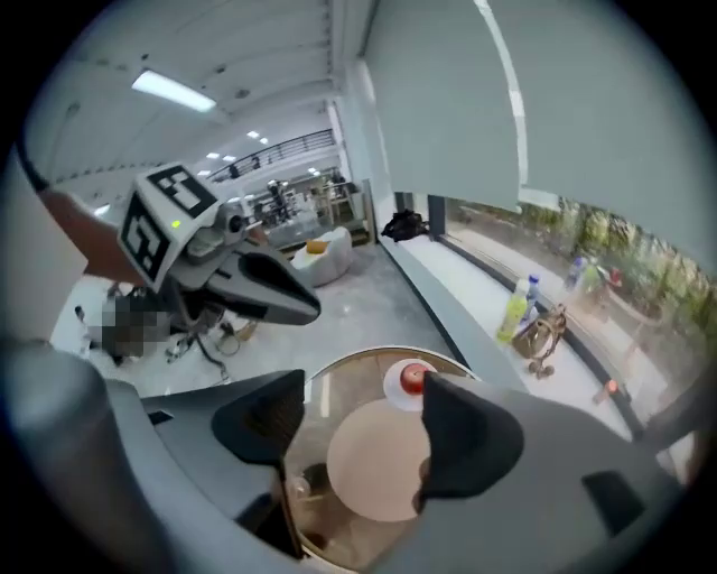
Judging by eye, pixel x=272, y=326 is 151.2 centimetres from the camera.
Judging by eye, pixel x=415, y=342 is 111.7 centimetres from the camera.
Judging by eye, pixel x=459, y=160 is 71.1 centimetres from the camera.
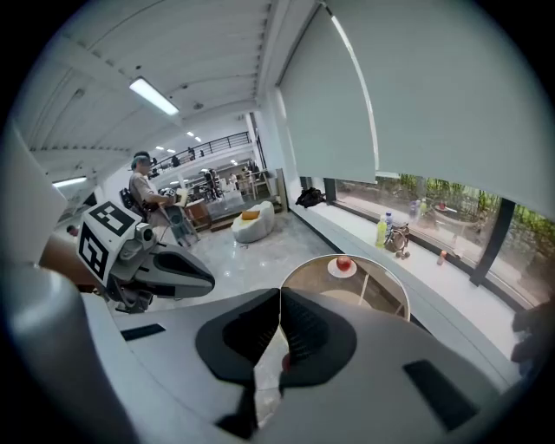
Judging by eye, pixel x=182, y=279 is 14.5 centimetres from the camera.
Judging by eye, pixel x=256, y=231 is 212.3 centimetres from the camera.
Judging by eye, pixel x=223, y=294 is 127.3 centimetres from the camera.
